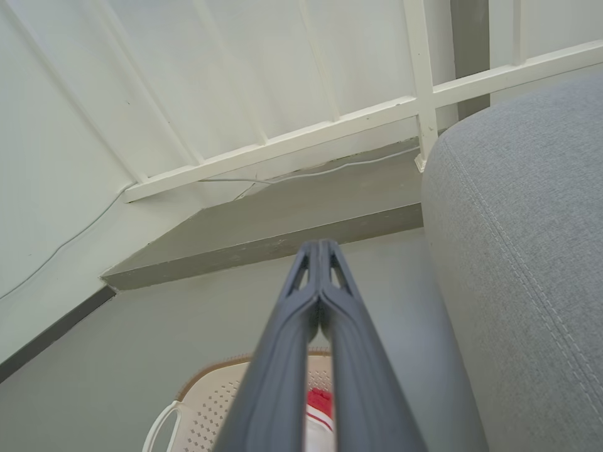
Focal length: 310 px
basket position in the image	column 207, row 388
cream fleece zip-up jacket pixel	Cream fleece zip-up jacket not found
